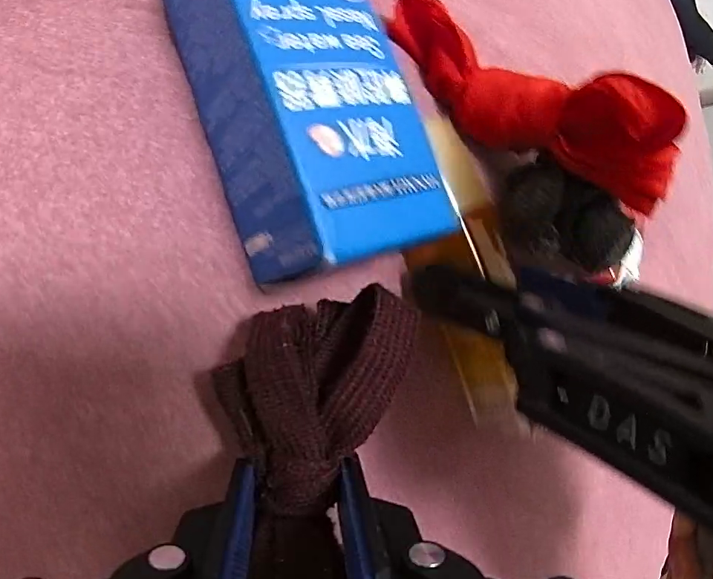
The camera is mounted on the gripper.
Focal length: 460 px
Relative to the camera, the spot at (47, 210) sits at a depth of 0.10 m.
The spot at (417, 101) has a depth from the camera of 0.17 m.
The spot at (123, 265) lies at roughly 0.11 m from the camera.
Relative to the camera, the spot at (671, 263) sits at a depth of 0.31 m.
The z-distance from the camera to the spot at (210, 311) is 0.12 m.
